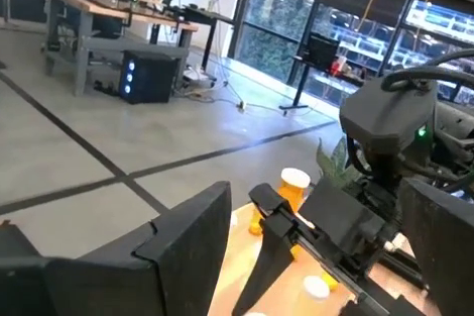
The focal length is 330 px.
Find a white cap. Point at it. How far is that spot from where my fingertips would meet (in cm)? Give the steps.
Where the fingertips would meet: pixel (314, 194), depth ~ 11.0 cm
White cap: pixel (298, 179), depth ~ 50.3 cm
Forward = object depth - fingertip depth = 50.3 - 11.0 = 39.3 cm
Right of the fingertips ~ 1.1 cm
Down from the fingertips ~ 4.5 cm
Straight-line distance = sqrt(forward**2 + right**2 + down**2) = sqrt(39.3**2 + 1.1**2 + 4.5**2) = 39.6 cm
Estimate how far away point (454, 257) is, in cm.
7.6
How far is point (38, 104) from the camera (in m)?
2.72
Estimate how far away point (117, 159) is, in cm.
235.6
